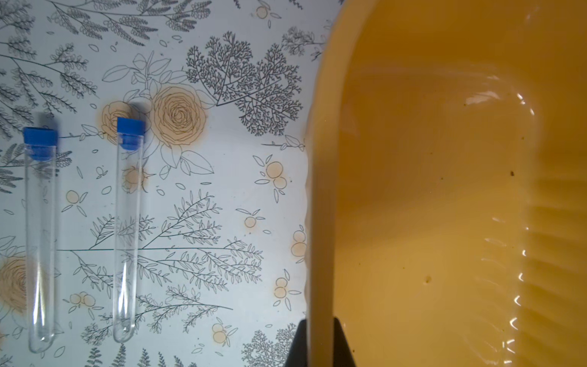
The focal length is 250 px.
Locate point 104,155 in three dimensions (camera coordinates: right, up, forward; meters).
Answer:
(-0.140, 0.019, 0.204)

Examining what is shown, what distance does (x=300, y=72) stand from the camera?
7.42 inches

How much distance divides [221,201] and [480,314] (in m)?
0.195

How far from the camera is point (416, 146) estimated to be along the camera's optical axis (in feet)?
0.469

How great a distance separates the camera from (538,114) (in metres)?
0.136

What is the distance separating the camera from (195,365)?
221 mm

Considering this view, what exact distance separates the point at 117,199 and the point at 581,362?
0.316 m

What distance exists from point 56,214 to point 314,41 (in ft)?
0.755

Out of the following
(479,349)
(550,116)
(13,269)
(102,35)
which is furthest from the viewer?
(13,269)

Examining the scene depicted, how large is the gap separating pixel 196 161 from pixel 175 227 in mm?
51

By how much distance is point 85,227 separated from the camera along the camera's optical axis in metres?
0.211

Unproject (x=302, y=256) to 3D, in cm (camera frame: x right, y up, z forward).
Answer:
(0.8, -5.4, 20.2)

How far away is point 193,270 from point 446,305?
18.6 cm

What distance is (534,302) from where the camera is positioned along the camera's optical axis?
0.475 ft

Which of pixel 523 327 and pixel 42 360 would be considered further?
pixel 42 360

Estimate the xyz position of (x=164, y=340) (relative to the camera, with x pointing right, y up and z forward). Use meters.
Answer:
(-0.106, -0.121, 0.220)

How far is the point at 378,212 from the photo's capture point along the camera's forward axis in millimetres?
143

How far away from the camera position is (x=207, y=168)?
0.200 m

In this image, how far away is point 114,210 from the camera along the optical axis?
0.684 ft

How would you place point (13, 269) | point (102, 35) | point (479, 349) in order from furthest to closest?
point (13, 269) → point (102, 35) → point (479, 349)

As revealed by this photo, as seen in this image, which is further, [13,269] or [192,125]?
[13,269]

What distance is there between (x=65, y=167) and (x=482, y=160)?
290 millimetres
